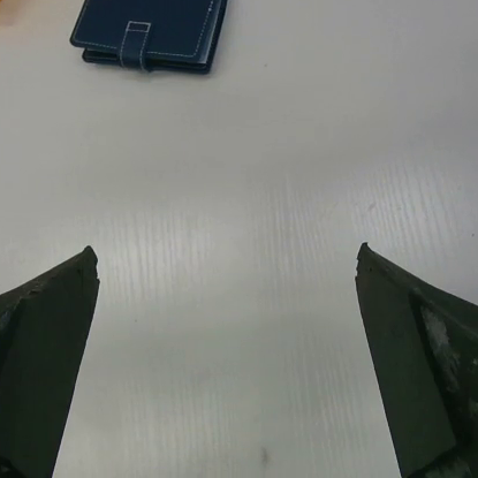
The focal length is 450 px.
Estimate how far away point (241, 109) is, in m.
0.33
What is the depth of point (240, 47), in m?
0.34
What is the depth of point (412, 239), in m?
0.29
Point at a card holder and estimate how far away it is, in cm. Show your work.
Location: (142, 22)
Edges: (79, 18), (220, 27)
Apparent size = √((220 − 79)² + (27 − 18)²) = 141 px
Real size ≈ 11.0 cm
Depth = focal length × real size ÷ apparent size = 450 × 11.0 ÷ 141 = 35.1 cm
